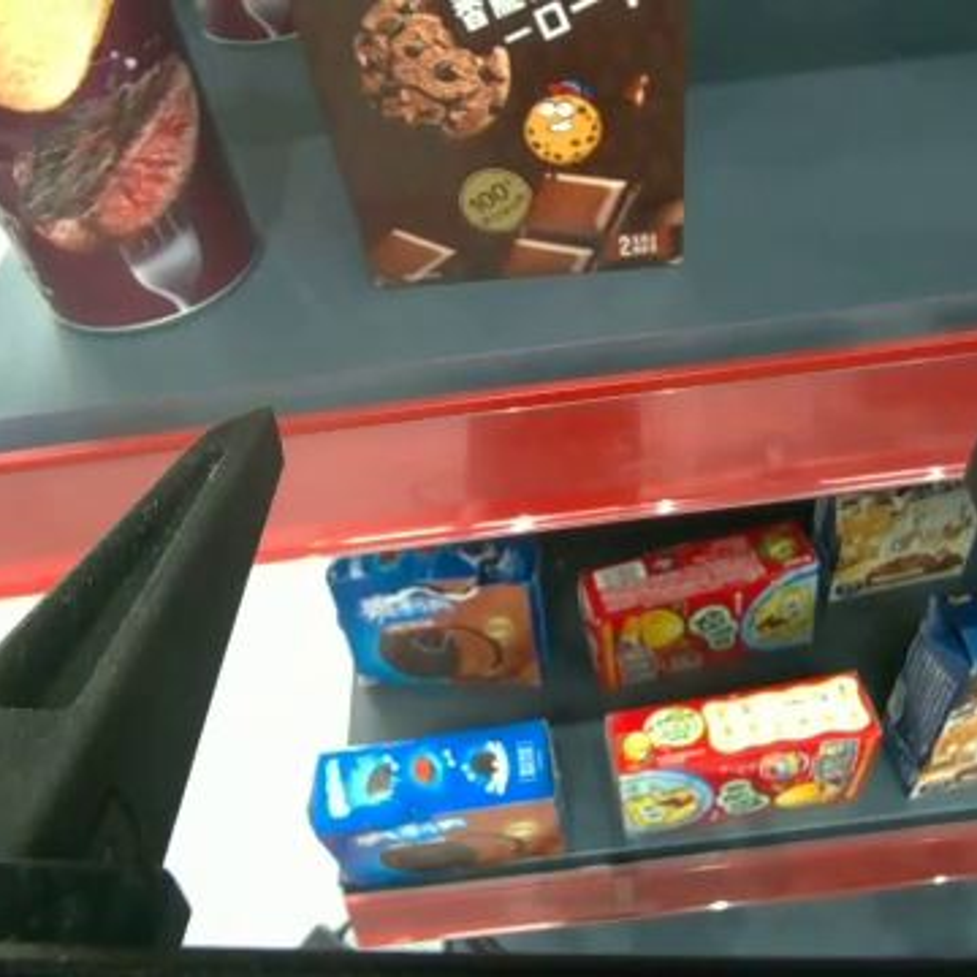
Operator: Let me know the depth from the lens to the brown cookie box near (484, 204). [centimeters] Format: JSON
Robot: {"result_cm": 22.7}
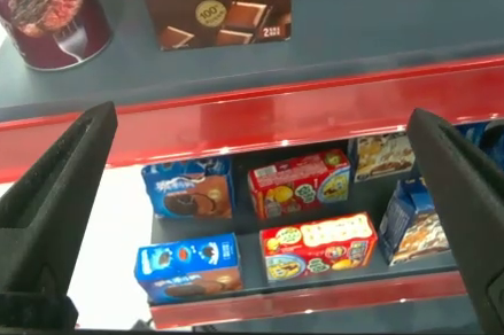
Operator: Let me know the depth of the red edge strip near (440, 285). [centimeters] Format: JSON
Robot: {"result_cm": 51.8}
